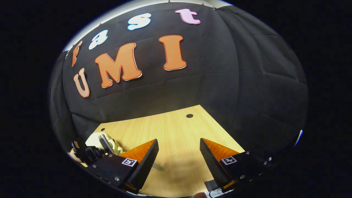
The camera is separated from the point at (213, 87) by 73 cm.
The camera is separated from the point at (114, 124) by 68 cm.
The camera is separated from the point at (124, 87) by 58 cm.
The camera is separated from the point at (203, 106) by 82 cm.
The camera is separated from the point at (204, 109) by 83 cm.
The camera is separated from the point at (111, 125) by 67 cm.
